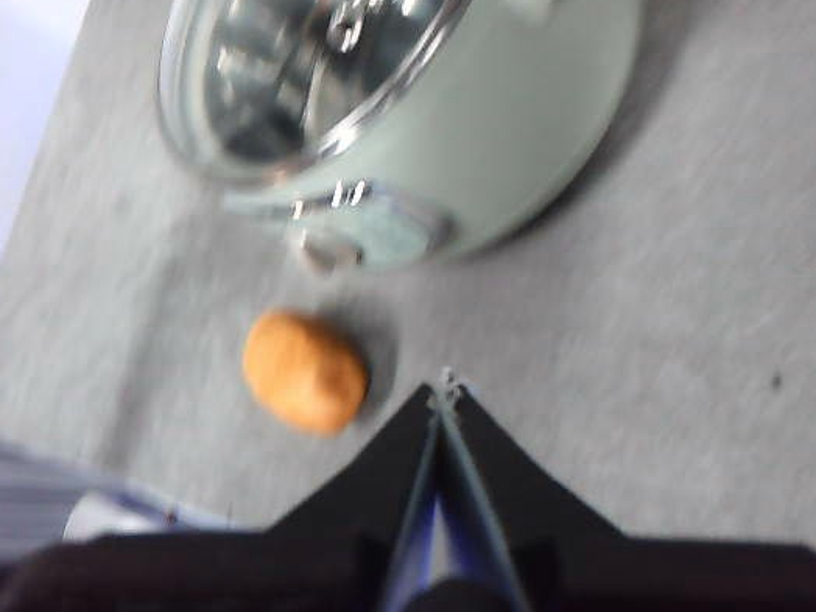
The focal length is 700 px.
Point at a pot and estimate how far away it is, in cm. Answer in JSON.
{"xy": [472, 61], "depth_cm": 27.9}
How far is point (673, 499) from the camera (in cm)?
29.7
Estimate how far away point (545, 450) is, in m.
0.340
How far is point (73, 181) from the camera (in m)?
0.795
